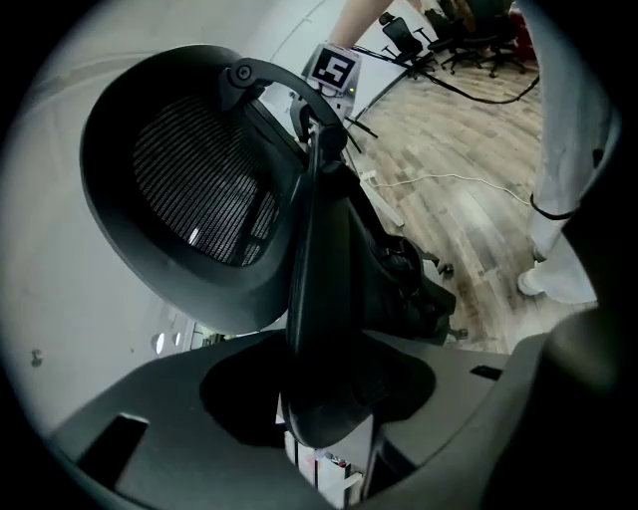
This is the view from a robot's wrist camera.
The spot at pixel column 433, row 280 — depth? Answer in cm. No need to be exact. Looks like 41 cm.
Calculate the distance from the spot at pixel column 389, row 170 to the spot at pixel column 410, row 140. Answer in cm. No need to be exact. Looks like 45 cm.
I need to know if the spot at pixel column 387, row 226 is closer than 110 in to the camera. Yes.
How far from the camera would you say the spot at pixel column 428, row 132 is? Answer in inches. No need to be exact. It's 43 in away.
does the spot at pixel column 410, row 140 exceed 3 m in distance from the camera No.
